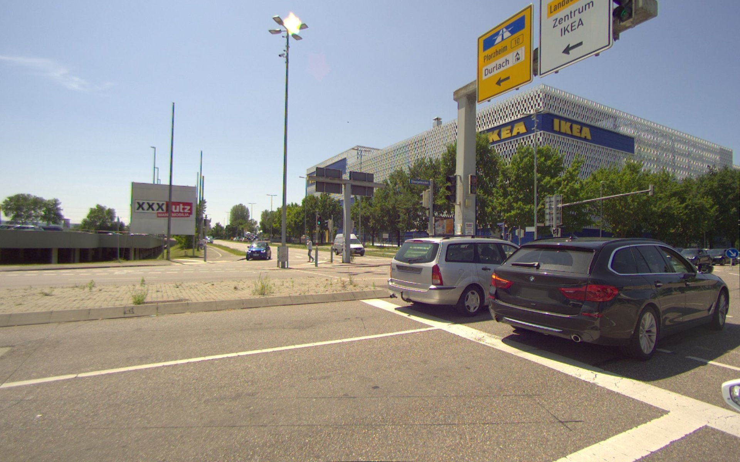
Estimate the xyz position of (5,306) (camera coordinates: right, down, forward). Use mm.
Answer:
(-6085, 1163, 6288)

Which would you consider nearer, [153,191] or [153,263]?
[153,263]

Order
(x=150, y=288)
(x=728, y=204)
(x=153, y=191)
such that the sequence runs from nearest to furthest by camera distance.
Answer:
(x=150, y=288), (x=153, y=191), (x=728, y=204)

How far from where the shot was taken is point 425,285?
664 centimetres

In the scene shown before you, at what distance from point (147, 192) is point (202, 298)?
3040cm

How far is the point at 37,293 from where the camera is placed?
803cm

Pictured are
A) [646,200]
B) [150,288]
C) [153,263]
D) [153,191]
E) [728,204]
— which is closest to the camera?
[150,288]

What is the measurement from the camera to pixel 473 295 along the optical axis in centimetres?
529

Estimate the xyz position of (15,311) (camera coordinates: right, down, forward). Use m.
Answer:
(-5.62, 1.18, 5.98)

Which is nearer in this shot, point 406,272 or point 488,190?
point 406,272

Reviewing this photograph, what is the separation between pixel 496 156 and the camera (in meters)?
66.2

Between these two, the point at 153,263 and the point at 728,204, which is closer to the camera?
the point at 153,263

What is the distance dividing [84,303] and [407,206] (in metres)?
66.3

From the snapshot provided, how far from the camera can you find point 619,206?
53.0 meters

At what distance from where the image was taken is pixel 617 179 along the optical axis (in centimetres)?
5204

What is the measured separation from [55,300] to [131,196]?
2937cm

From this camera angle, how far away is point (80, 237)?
32.2m

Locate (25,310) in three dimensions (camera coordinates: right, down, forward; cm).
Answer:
(-551, 117, 601)

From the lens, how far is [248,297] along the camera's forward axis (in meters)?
7.72

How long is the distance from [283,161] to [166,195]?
637 inches

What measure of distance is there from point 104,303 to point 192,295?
1492mm

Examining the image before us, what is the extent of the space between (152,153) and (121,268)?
43.4 meters

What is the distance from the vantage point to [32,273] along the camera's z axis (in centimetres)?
1636
